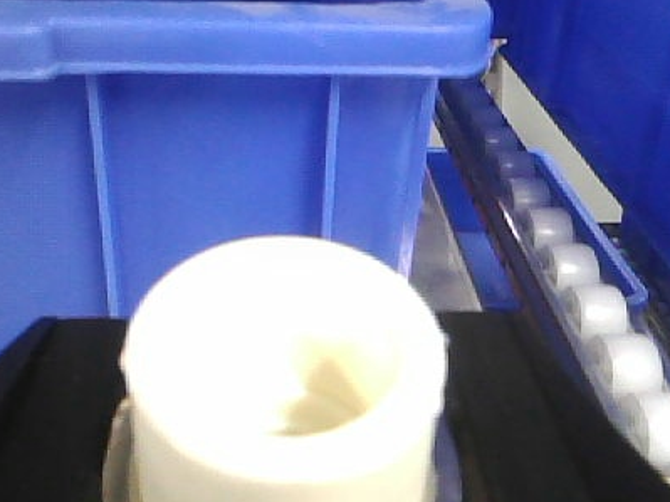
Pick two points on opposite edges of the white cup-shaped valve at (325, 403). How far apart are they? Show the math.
True size ~ 3.0 cm
Opposite edges: (131, 403), (440, 403)
Size in the image = 440 - 131 = 309 px
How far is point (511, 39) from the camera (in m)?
0.63
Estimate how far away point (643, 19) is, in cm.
42.3
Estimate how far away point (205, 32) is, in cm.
20.8
